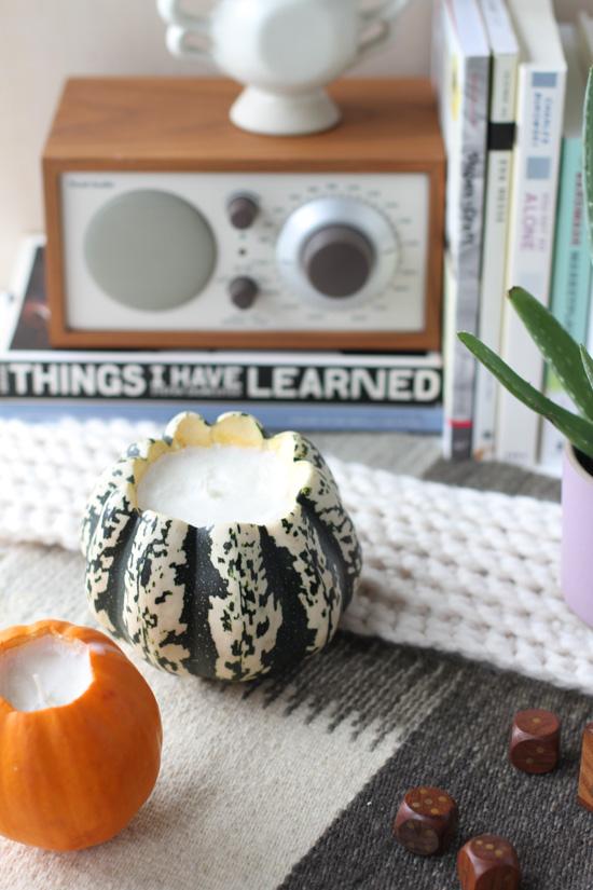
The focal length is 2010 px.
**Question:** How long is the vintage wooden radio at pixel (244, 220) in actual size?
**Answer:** 20.9 cm

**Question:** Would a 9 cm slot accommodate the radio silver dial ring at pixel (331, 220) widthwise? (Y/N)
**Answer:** Y

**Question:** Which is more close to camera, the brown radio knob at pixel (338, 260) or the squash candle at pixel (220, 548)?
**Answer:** The squash candle

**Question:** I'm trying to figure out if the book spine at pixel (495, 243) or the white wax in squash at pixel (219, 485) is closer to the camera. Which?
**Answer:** The white wax in squash

